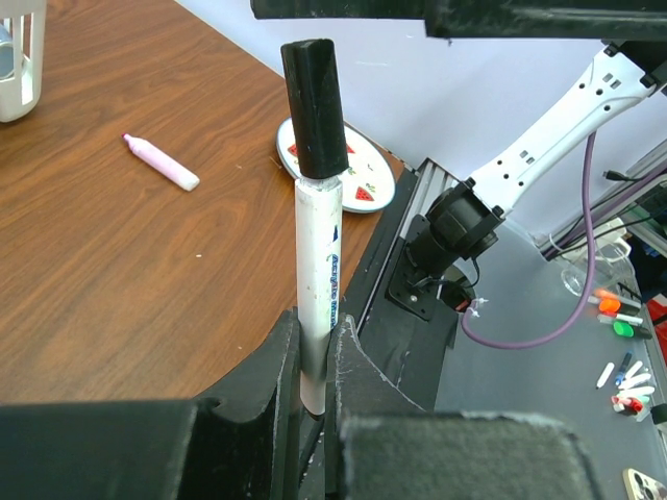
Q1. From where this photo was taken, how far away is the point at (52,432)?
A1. 3 centimetres.

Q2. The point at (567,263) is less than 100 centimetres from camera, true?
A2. Yes.

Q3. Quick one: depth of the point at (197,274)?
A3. 42 centimetres.

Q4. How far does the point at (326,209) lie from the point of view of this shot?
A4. 10 centimetres.

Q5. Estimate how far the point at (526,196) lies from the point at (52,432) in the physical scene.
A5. 86 centimetres.

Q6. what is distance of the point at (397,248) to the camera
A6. 61 centimetres.

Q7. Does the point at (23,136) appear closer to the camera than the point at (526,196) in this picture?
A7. Yes.

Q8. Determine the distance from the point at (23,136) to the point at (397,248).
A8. 47 centimetres.

